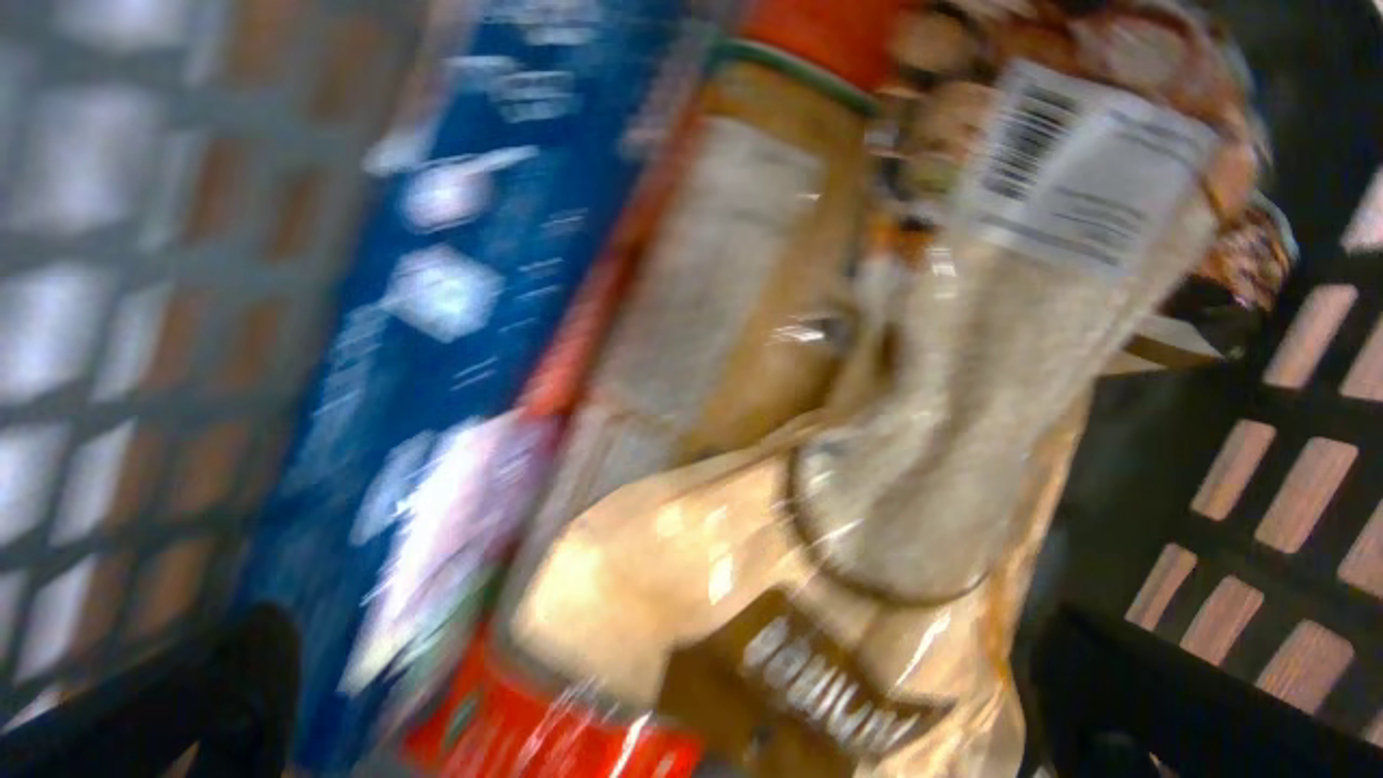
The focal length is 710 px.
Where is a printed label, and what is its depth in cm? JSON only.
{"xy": [1083, 173], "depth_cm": 16.7}
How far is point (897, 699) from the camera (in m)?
0.177
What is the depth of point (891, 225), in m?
0.179
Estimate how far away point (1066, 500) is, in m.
0.207
